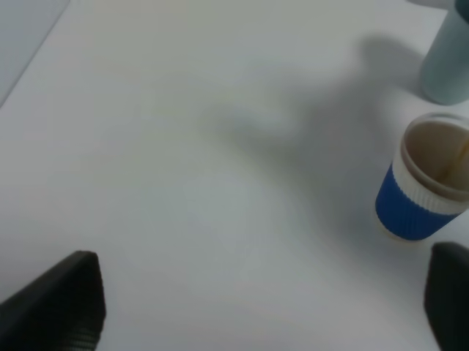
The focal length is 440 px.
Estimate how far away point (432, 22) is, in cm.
63.2
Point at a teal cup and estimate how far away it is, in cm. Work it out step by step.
Pixel: (447, 61)
Opposite edges: (444, 19), (444, 104)
Apparent size = 104 - 19 = 85 px
True size ≈ 10.1 cm
Depth = focal length * true size / apparent size = 440 * 10.1 / 85 = 52.3 cm
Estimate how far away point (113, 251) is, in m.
0.426
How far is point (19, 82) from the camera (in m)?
0.557
